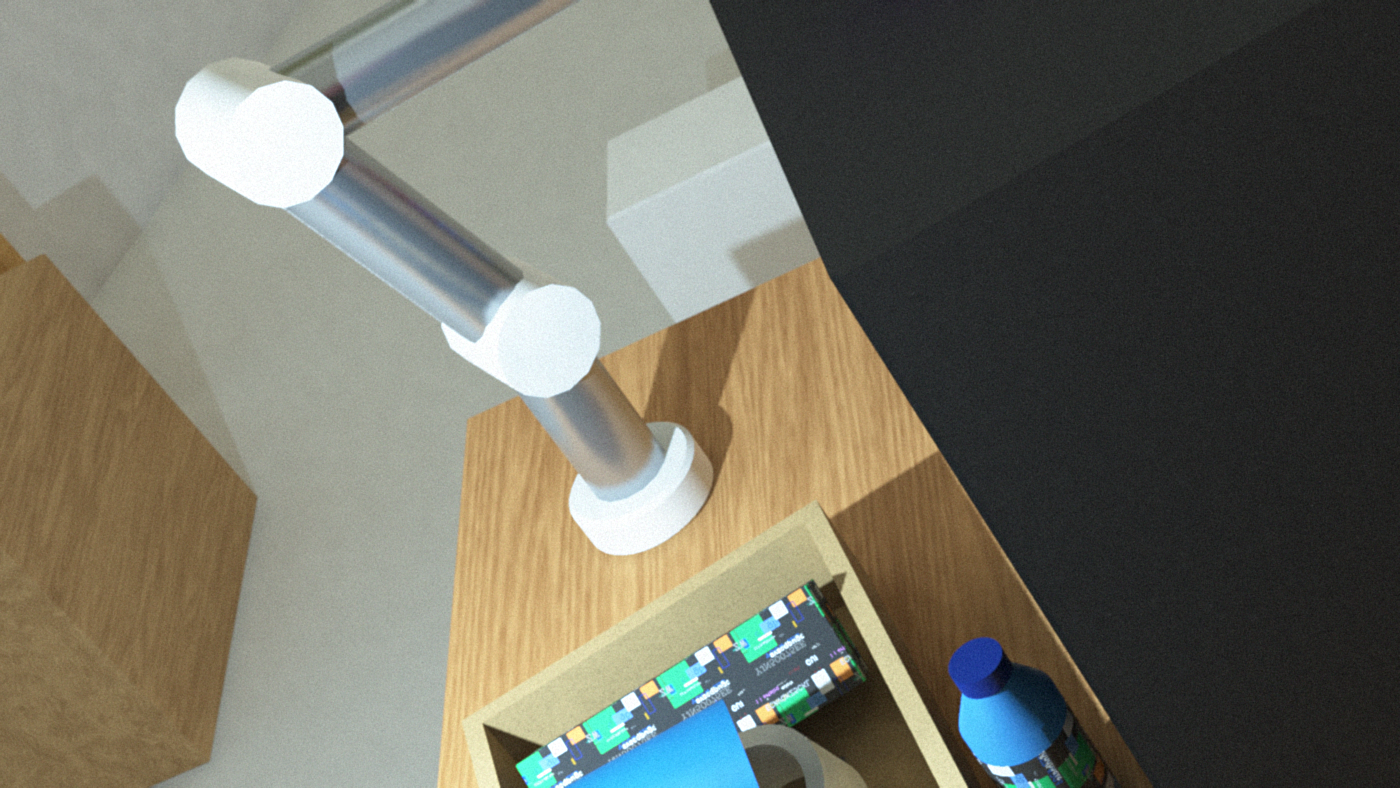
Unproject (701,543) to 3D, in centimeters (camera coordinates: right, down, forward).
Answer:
(0.1, 10.1, 166.9)

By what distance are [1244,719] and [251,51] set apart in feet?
11.667

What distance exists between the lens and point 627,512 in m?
1.675

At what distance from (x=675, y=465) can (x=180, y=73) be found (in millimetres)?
2821

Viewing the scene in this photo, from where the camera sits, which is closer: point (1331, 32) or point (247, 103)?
point (1331, 32)

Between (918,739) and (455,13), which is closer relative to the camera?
(918,739)

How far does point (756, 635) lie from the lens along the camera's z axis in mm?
1429

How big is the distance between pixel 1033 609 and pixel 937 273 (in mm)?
534

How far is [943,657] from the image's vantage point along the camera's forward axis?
1.473 meters

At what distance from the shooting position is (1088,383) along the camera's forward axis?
39.81 inches

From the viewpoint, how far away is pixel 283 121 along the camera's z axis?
1.458m

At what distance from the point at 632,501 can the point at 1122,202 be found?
2.493 feet

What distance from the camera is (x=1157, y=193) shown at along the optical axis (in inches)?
38.08

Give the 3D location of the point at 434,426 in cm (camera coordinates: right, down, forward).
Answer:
(-35.1, 4.3, 326.6)

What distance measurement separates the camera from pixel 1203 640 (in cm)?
109.9

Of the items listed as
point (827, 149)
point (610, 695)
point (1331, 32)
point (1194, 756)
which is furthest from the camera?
point (610, 695)

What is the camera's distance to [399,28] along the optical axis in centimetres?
149.8
